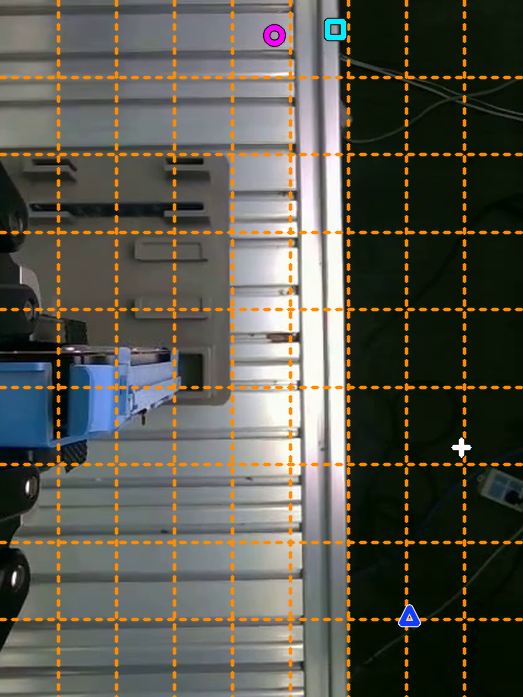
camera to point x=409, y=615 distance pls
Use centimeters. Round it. 124 cm
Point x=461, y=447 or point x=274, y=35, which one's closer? Point x=274, y=35
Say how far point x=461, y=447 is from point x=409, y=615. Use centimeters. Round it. 44 cm
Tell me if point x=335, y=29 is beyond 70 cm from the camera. No
